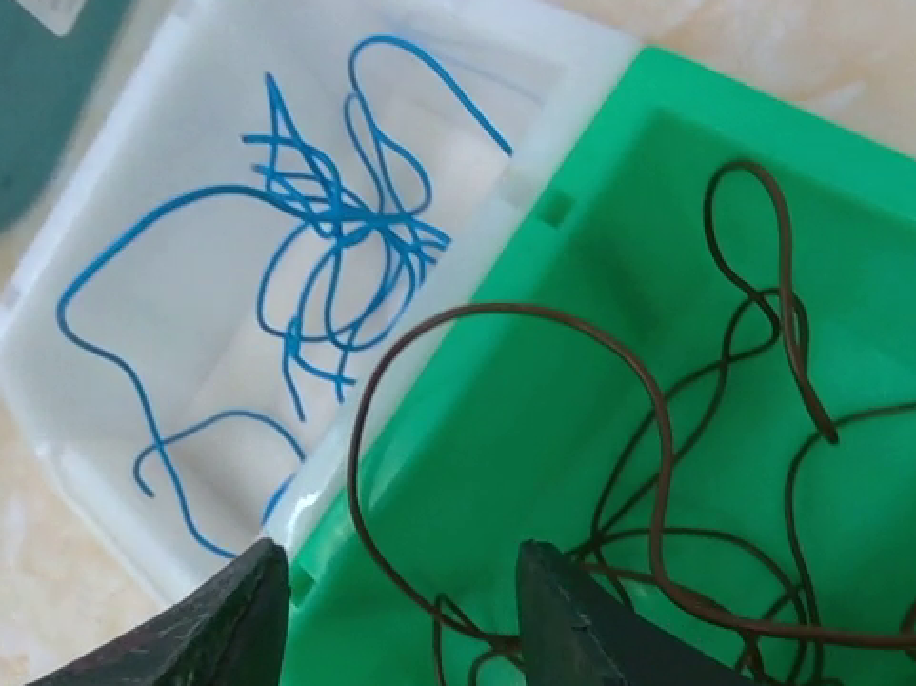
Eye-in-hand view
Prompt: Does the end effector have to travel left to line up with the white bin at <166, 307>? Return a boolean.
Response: True

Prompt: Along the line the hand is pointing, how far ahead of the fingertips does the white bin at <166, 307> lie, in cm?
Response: Looks like 11.3 centimeters.

